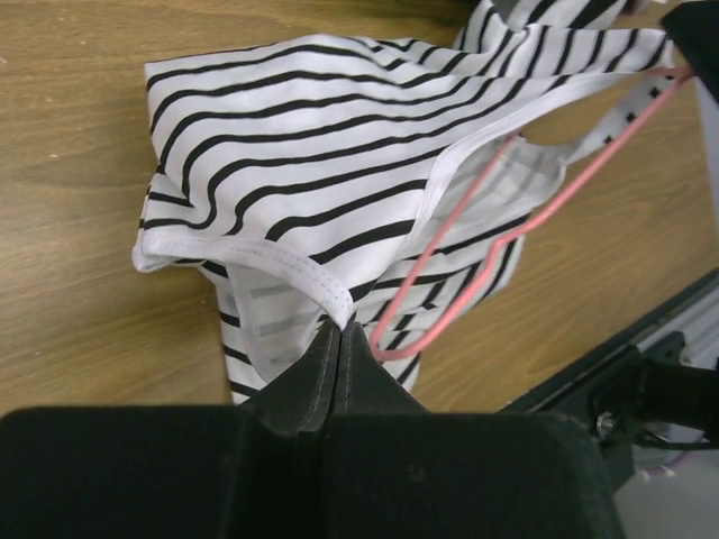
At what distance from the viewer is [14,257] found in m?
0.207

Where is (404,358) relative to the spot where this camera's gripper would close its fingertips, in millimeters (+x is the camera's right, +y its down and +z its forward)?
(35, 37, 145)

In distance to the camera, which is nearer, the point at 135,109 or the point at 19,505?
the point at 19,505

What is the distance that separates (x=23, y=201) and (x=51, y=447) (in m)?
0.231

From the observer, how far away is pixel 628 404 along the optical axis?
0.462m

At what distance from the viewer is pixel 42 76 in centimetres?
21.4

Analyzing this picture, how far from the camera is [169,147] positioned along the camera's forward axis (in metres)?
0.207

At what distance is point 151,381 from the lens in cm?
23.6

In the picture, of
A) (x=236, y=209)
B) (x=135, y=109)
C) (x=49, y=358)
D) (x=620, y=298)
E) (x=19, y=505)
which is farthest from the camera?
(x=620, y=298)

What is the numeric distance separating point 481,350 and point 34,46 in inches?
13.68

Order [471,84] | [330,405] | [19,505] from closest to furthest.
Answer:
[19,505] → [330,405] → [471,84]

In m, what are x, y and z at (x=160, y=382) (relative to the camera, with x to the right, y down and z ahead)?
(-0.110, 0.059, 0.238)

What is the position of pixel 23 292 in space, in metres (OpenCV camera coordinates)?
(-0.162, 0.008, 0.208)

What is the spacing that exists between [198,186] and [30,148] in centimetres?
8.8

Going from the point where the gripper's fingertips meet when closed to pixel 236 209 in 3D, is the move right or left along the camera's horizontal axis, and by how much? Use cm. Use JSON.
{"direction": "left", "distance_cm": 4.9}

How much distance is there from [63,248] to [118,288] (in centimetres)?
3.1

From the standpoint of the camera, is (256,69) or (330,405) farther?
(256,69)

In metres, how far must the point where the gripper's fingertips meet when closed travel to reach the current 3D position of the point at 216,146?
0.115

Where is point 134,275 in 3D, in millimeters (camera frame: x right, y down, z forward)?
(-122, 0, 233)

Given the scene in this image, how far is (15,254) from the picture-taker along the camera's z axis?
207mm

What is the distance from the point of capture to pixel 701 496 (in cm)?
56.4

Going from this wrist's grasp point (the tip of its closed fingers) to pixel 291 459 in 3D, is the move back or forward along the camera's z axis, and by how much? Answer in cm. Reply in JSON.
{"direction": "back", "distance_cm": 10.2}

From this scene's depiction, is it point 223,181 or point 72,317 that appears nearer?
point 223,181

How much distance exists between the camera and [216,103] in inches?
8.58

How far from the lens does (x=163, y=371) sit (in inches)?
9.43

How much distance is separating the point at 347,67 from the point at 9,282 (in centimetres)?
20.9

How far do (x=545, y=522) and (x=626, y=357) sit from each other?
20.95 inches
